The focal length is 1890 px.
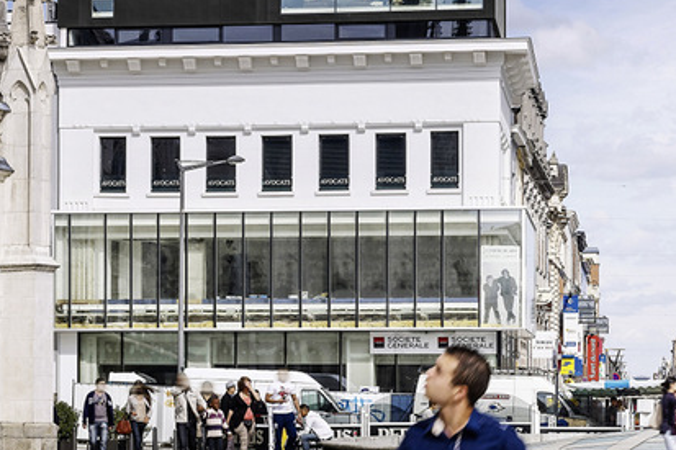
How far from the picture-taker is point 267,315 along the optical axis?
61907 millimetres

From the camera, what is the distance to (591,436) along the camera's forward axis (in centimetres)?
3835

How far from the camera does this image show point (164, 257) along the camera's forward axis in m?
62.0

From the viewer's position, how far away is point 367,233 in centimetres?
6162

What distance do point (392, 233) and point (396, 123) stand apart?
12.3ft

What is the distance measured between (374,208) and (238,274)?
16.3ft

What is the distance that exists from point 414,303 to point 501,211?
13.5ft

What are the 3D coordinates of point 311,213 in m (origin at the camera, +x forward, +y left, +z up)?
(61.97, 0.86, 0.38)

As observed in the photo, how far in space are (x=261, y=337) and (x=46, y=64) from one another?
38.3 m

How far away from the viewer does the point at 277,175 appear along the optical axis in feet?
207

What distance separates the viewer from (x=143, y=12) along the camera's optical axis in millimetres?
64599

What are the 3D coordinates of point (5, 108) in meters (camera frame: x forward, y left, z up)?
(24.49, 4.30, 1.50)

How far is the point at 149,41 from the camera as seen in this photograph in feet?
212

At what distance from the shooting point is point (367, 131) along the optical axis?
206ft

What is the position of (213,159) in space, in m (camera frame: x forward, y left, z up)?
(63.74, 4.19, 2.21)

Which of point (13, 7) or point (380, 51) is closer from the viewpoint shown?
point (13, 7)

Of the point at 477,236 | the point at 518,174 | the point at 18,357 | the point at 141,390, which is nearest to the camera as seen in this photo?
the point at 18,357

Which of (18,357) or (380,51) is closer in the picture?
(18,357)

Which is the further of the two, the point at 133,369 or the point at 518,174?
the point at 518,174

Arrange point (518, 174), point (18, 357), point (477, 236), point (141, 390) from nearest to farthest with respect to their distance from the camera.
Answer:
point (18, 357) → point (141, 390) → point (477, 236) → point (518, 174)

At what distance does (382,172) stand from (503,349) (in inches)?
280

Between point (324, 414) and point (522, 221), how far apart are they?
1534 centimetres

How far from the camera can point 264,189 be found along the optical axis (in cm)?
6326
